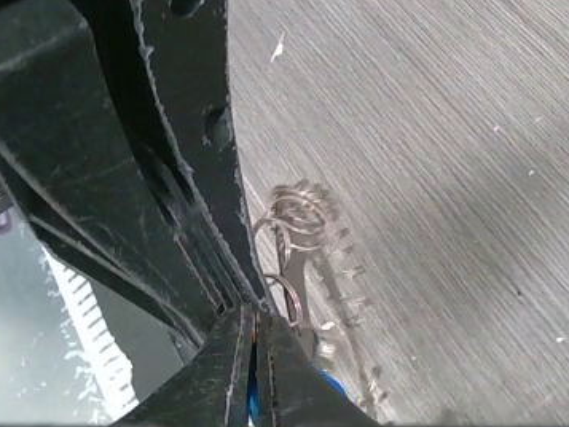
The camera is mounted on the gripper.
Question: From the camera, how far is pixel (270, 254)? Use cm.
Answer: approximately 41.1 cm

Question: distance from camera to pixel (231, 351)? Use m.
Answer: approximately 0.112 m

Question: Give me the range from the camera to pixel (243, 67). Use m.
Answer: approximately 0.464 m

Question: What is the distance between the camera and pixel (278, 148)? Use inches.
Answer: approximately 17.0 in

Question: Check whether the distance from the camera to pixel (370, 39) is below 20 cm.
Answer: no

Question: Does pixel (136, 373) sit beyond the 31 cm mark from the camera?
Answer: yes

